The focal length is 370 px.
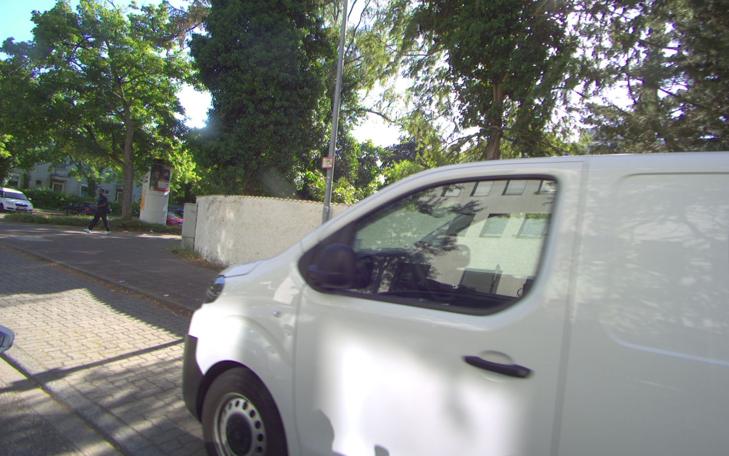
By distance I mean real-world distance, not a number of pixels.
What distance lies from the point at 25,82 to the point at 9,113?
3.38 meters

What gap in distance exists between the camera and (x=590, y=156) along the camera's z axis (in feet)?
4.20

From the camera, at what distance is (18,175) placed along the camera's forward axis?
40.4 meters

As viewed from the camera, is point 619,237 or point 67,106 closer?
point 619,237

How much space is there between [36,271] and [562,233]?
904 centimetres

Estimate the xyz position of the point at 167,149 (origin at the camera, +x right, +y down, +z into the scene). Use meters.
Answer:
(-9.87, -4.24, 18.59)

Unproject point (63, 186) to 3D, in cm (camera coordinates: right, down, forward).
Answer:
(-3541, -576, 4380)

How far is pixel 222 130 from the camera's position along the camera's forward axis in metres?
11.4

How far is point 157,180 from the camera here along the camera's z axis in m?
21.5

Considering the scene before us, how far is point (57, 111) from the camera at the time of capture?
49.4ft

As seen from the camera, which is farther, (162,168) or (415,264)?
(162,168)

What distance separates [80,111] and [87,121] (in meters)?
1.90

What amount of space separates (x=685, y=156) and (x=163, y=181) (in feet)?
79.7

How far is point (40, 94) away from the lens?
14.5 m

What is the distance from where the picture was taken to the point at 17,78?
13.9 meters

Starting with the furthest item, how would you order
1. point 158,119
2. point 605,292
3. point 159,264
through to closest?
point 158,119 > point 159,264 > point 605,292

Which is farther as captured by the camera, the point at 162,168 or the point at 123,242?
the point at 162,168

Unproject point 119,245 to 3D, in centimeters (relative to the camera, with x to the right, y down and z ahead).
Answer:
(-761, 22, 1154)

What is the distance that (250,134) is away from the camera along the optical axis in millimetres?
11330

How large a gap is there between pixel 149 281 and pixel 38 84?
13.0 meters

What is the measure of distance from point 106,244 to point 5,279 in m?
5.55

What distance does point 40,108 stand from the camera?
1552 centimetres

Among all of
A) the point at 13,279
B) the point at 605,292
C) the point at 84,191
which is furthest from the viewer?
the point at 84,191
